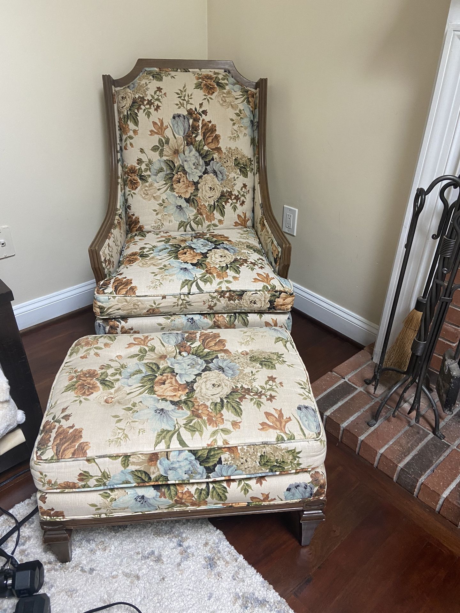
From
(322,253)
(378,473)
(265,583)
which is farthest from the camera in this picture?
(322,253)

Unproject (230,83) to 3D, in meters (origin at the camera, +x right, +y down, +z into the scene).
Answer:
(0.00, -0.85, 1.68)

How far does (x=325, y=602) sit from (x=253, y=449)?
1.31ft

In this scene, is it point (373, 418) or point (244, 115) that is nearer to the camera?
point (373, 418)

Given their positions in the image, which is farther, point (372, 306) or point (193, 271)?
point (372, 306)

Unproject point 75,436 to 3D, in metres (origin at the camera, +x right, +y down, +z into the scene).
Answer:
(-0.33, 0.27, 0.93)

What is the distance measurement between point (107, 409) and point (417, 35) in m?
1.33

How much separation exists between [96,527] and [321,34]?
1678 mm

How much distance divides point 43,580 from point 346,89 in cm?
167

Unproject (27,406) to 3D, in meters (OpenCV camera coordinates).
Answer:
(-0.54, 0.27, 1.17)

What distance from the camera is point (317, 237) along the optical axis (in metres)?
1.81

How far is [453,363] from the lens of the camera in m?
1.16

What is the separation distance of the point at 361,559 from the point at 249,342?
0.60m

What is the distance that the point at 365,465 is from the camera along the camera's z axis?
1312 mm

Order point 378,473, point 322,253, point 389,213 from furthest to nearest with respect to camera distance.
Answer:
point 322,253, point 389,213, point 378,473

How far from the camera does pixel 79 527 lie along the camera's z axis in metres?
0.99

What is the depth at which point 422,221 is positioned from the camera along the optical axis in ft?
4.23

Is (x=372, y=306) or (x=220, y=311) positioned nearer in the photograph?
(x=220, y=311)

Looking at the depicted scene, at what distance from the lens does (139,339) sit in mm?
1208

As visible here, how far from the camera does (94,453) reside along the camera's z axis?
91 centimetres

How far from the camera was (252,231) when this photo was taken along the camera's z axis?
1.74 meters

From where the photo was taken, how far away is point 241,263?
1477 mm

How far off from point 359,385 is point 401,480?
0.33 meters
